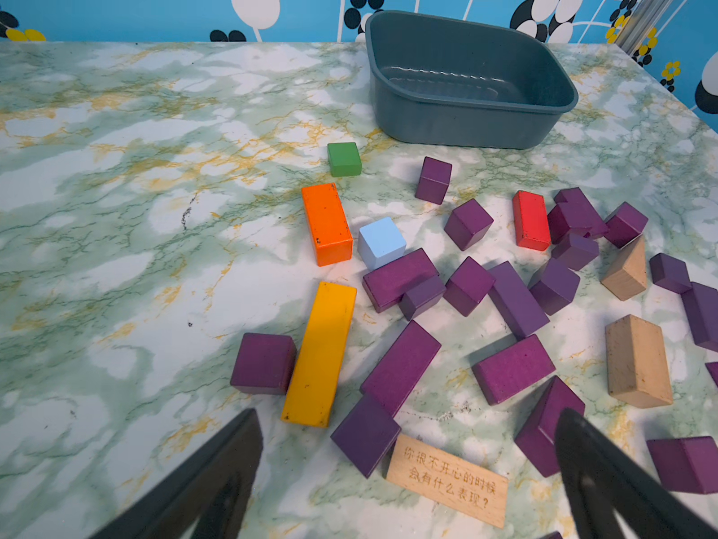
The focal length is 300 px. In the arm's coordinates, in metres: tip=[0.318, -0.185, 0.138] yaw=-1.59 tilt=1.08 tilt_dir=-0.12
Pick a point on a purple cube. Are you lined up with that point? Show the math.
Purple cube: pixel (266, 352)
Spot straight below the gripper: (369, 446)
Offset right in the image ≈ -0.068 m
Offset up in the image ≈ 0.046 m
Image right, in the arm's axes = (cos(yaw), sin(yaw)) = (cos(-1.59), sin(-1.59)) = (-0.019, -1.000)
Image up, in the arm's axes = (-sin(yaw), cos(yaw)) = (1.000, -0.019)
Move = offset right × image right + offset up × image up = -0.068 × (-0.019, -1.000) + 0.046 × (1.000, -0.019) = (0.047, 0.067) m
Target = tip + move = (0.318, -0.185) + (0.047, 0.067) = (0.365, -0.118) m
Length of the move = √(0.047² + 0.067²) = 0.082 m
Lined up (within 0.02 m)? 0.082 ≥ 0.02, so no
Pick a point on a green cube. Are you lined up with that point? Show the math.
Green cube: pixel (344, 158)
Spot straight below the gripper: (369, 446)
Offset right in the image ≈ -0.039 m
Offset up in the image ≈ 0.233 m
Image right, in the arm's axes = (cos(yaw), sin(yaw)) = (cos(-1.59), sin(-1.59)) = (-0.019, -1.000)
Image up, in the arm's axes = (-sin(yaw), cos(yaw)) = (1.000, -0.019)
Move = offset right × image right + offset up × image up = -0.039 × (-0.019, -1.000) + 0.233 × (1.000, -0.019) = (0.234, 0.035) m
Target = tip + move = (0.318, -0.185) + (0.234, 0.035) = (0.552, -0.150) m
Length of the move = √(0.234² + 0.035²) = 0.237 m
Lined up (within 0.02 m)? 0.237 ≥ 0.02, so no
